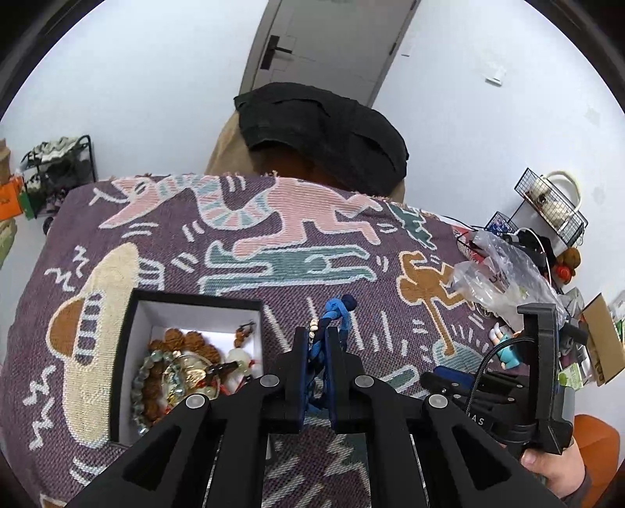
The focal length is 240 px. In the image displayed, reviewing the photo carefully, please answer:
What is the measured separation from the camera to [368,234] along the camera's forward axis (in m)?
0.391

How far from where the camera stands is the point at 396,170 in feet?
1.866

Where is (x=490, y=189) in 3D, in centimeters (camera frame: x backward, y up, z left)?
(-73.8, 33.3, -71.1)

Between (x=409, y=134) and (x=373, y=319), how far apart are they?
49.99 inches

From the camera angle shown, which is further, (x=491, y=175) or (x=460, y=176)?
(x=460, y=176)

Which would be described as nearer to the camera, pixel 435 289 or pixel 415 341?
pixel 415 341

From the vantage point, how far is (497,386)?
174mm

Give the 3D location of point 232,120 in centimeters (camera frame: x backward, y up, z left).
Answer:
(-46.0, 35.3, 19.2)

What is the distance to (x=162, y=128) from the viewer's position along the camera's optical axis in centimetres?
109.0

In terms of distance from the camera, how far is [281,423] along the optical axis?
0.064 m

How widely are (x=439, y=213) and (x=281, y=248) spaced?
0.980m

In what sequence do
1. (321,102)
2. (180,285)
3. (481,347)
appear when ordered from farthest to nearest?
(321,102) > (481,347) > (180,285)

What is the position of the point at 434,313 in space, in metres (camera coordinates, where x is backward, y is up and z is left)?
(-0.314, -0.060, -0.173)

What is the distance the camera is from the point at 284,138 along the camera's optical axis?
46.0cm

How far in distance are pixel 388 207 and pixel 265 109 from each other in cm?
35.0

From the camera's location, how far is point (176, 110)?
1.039 m

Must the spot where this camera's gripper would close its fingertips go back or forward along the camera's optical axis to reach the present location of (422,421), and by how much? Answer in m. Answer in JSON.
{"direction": "back", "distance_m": 0.070}

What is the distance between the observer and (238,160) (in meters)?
0.474

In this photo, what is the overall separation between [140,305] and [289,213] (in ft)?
0.834

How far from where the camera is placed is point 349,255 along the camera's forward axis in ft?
1.104

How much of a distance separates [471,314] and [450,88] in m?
1.161

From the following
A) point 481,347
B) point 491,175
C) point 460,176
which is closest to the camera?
point 481,347

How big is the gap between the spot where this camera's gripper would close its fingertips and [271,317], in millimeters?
113

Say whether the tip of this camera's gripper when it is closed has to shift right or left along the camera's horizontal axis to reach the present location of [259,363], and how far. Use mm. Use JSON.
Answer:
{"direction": "left", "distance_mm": 41}

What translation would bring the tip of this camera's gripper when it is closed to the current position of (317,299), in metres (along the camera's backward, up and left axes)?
(-0.139, 0.004, -0.004)

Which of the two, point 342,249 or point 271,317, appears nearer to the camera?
point 271,317

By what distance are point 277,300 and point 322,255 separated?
10.0 centimetres
